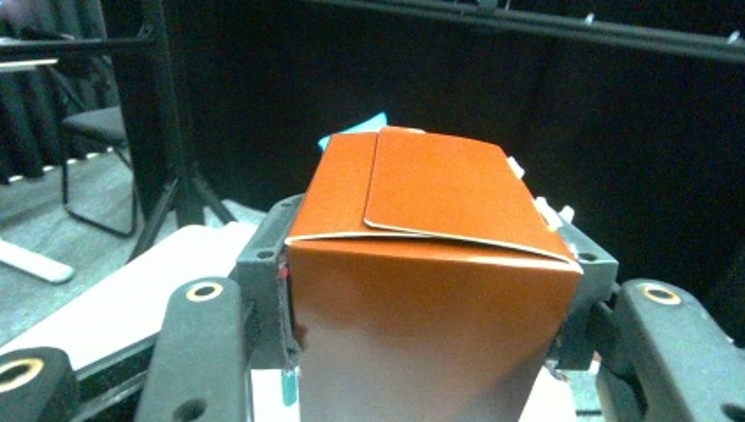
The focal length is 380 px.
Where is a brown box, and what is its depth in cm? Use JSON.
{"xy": [436, 271], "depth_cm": 7.0}
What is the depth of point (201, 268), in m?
0.52
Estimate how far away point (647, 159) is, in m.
1.02
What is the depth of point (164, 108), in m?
1.32
